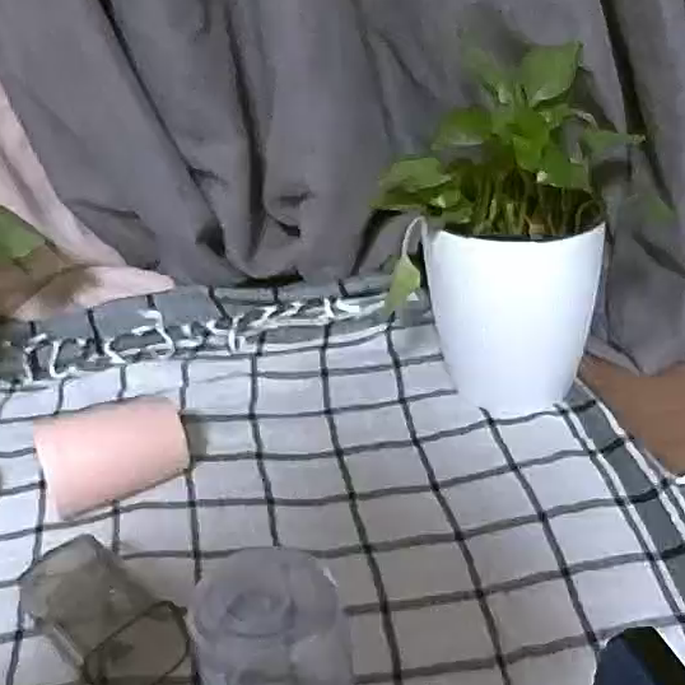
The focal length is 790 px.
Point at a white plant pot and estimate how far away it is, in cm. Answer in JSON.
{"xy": [515, 308], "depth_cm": 54.2}
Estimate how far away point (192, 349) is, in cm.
73.8
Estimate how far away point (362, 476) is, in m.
0.57
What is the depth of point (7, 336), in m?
0.75
